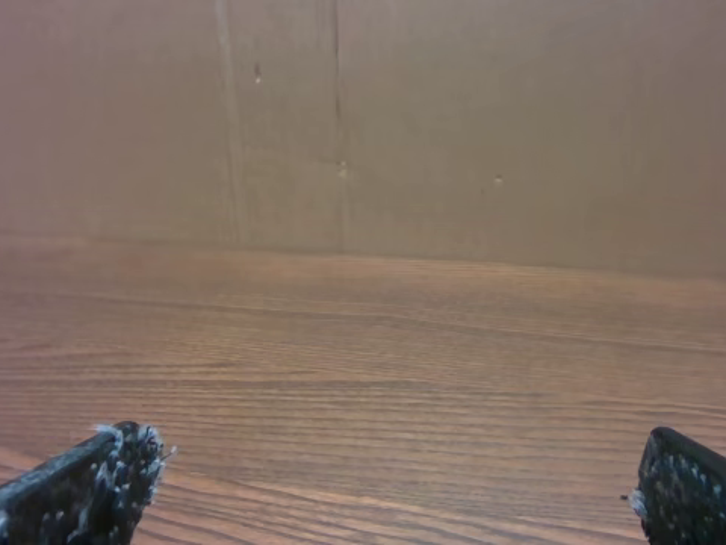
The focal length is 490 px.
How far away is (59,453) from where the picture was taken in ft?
1.17

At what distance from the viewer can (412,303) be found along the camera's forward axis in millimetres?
530

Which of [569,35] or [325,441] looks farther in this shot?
[569,35]

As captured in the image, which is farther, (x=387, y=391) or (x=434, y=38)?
(x=434, y=38)

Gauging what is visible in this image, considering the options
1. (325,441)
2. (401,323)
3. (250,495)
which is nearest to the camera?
(250,495)

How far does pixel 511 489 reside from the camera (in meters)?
0.31

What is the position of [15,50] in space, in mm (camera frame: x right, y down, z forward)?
(-439, -282, 657)

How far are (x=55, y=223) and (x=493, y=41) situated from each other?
658 millimetres

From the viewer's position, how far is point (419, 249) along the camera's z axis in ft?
2.09

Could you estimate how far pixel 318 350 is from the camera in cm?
45.9

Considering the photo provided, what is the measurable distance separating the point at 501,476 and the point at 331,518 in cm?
11.2

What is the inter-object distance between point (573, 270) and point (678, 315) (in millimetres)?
134

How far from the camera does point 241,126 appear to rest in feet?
2.06

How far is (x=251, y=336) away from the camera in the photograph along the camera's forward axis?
19.01 inches

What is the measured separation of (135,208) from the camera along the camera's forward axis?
27.93 inches

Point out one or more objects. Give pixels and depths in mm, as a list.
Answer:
- brown board wall (531,137): 551 mm

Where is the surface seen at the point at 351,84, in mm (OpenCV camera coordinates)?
(-12, -221, 576)

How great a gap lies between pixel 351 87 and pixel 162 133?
0.26m
